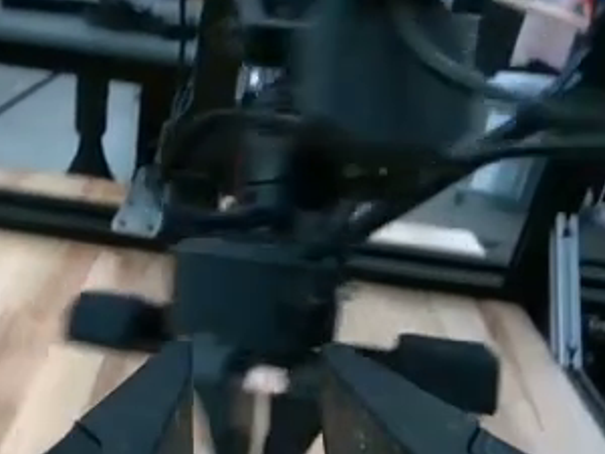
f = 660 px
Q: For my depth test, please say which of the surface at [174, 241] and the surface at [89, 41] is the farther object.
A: The surface at [89, 41]
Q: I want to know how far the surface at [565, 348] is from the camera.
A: 64.5cm
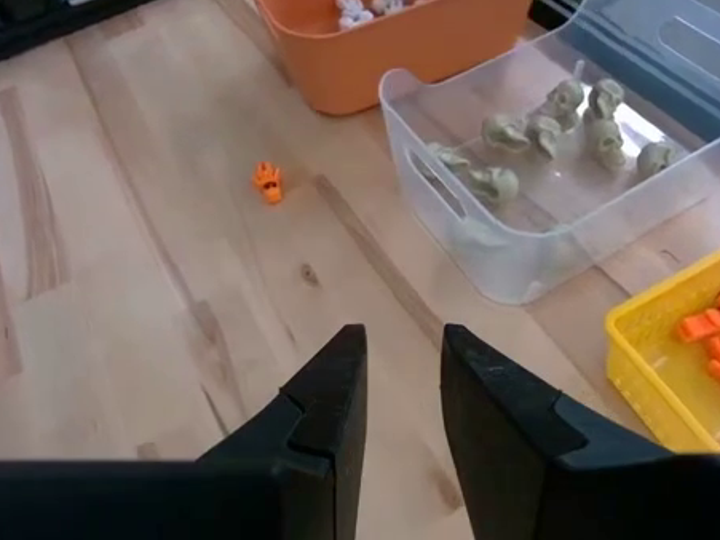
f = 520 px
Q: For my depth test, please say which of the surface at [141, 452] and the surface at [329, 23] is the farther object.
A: The surface at [329, 23]
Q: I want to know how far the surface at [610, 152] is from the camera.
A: 33.0cm
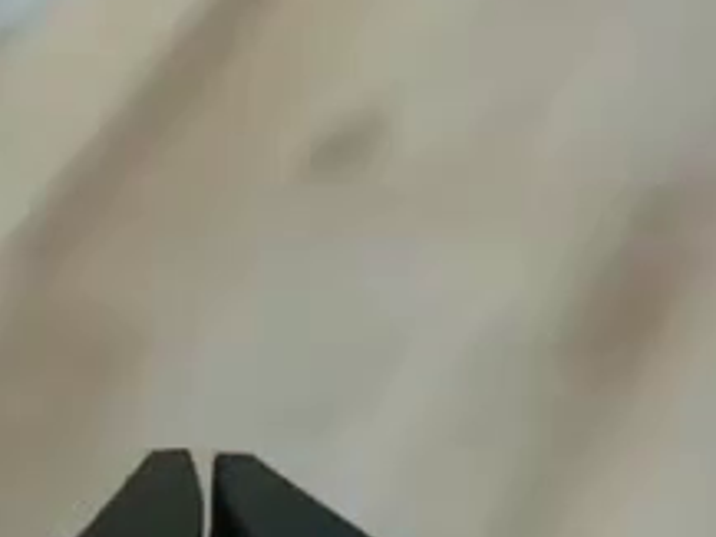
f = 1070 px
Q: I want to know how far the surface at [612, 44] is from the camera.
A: 26.8cm
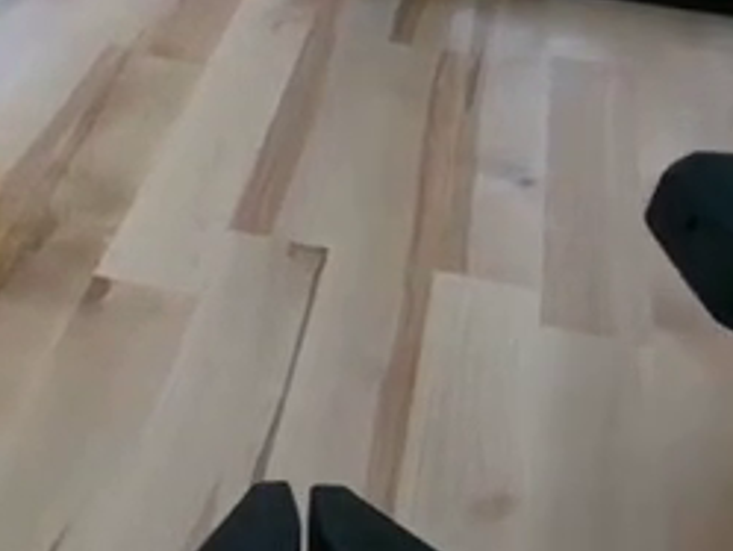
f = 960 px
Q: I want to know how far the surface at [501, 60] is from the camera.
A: 54.0cm
